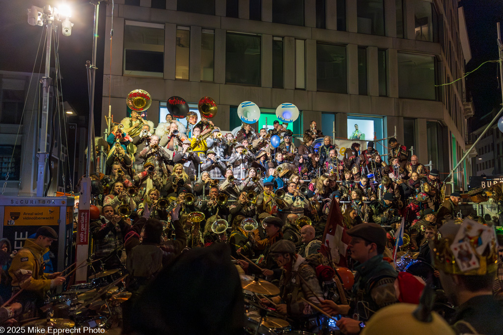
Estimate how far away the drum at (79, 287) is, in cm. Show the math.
Edges: (69, 288), (93, 286)
Real size ≈ 33.7 cm
Size in pixels = sqrt((93 - 69)^2 + (288 - 286)^2) = 24 px
Focal length ≈ 400 px
Distance = focal length * real size / size in pixels = 400 * 33.7 / 24 = 561.7 cm
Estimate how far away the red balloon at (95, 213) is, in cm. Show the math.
Edges: (93, 204), (93, 220)
Real size ≈ 33.7 cm
Size in pixels = 220 - 204 = 16 px
Distance = focal length * real size / size in pixels = 400 * 33.7 / 16 = 842.5 cm
